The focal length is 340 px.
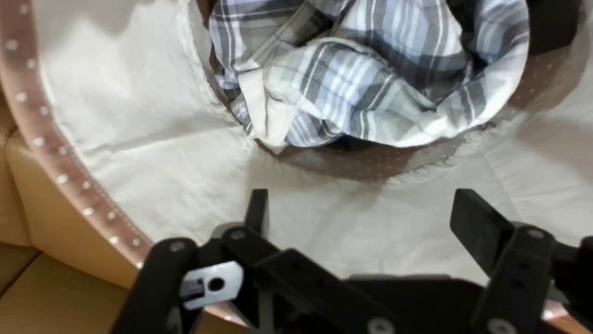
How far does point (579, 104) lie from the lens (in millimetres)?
280

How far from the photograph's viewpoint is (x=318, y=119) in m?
0.36

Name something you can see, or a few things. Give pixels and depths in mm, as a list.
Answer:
- pajama pants (343, 84): 243 mm

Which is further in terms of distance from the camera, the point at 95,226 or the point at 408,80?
the point at 408,80

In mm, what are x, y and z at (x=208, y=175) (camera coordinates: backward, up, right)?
(-319, -7, -84)

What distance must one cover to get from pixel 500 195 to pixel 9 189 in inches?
46.50

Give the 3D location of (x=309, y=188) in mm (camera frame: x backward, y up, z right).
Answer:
(-399, -24, 13)

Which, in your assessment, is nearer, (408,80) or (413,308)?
(413,308)

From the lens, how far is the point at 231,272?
113mm

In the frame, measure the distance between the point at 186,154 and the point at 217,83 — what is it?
4.43 inches

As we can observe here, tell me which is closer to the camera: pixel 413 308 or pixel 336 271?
pixel 413 308

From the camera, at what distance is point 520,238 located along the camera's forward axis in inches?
4.48

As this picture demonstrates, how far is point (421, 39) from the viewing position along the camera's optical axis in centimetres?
23.4

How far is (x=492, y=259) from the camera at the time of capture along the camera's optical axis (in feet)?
0.42

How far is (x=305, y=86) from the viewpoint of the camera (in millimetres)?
236

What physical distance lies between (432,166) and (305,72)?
0.23 m

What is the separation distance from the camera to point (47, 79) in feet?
0.59

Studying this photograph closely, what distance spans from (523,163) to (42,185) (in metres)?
1.08
